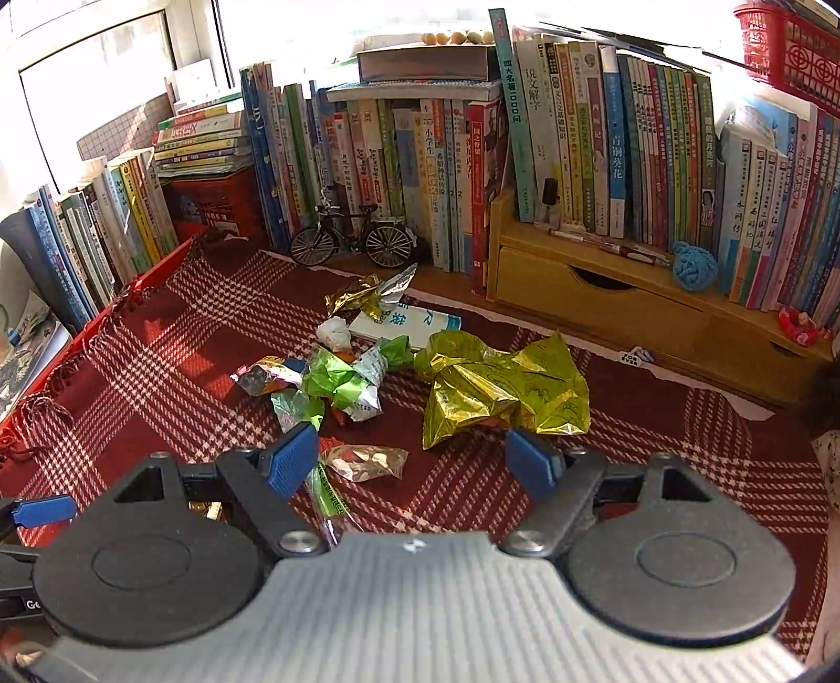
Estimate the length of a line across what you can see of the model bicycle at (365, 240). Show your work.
Actual size ≈ 15.3 cm
Edges: (306, 227), (415, 251)
Size in pixels = sqrt((415 - 306)^2 + (251 - 227)^2) = 112 px
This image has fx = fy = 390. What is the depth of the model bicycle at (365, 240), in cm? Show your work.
Depth = focal length * actual size / size in pixels = 390 * 15.3 / 112 = 53.3 cm
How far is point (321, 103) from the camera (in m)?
0.421
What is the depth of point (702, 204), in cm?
31.7
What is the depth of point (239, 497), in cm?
6.9
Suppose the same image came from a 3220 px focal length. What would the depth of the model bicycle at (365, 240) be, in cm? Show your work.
Depth = focal length * actual size / size in pixels = 3220 * 15.3 / 112 = 439.9 cm
